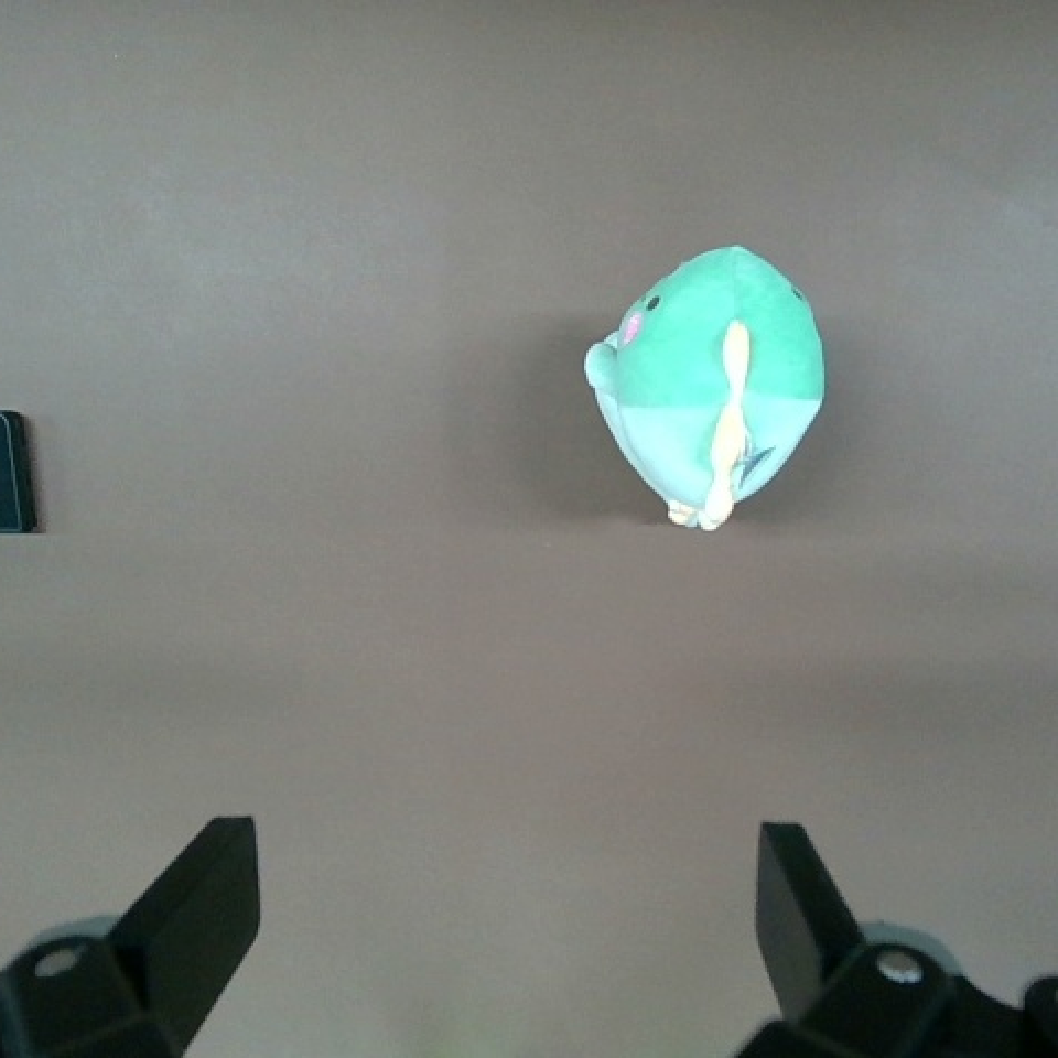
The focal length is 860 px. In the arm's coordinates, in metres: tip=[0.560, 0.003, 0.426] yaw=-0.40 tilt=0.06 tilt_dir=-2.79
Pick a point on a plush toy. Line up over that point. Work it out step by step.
Plush toy: at (706, 380)
Spot straight below the gripper: (579, 520)
Error right in the image ≈ 0.065 m
Error up in the image ≈ 0.091 m
Image right, in the arm's axes = (cos(yaw), sin(yaw)) = (cos(-0.40), sin(-0.40)) = (0.921, -0.389)
Image up, in the arm's axes = (-sin(yaw), cos(yaw)) = (0.389, 0.921)
Move = error right · image right + error up · image up = 0.065 · (0.921, -0.389) + 0.091 · (0.389, 0.921) = (0.095, 0.059) m
Target = tip + move = (0.560, 0.003) + (0.095, 0.059) = (0.655, 0.062) m
Length of the move = √(0.095² + 0.059²) = 0.112 m
Already lined up (within 0.02 m)? 0.112 ≥ 0.02, so no
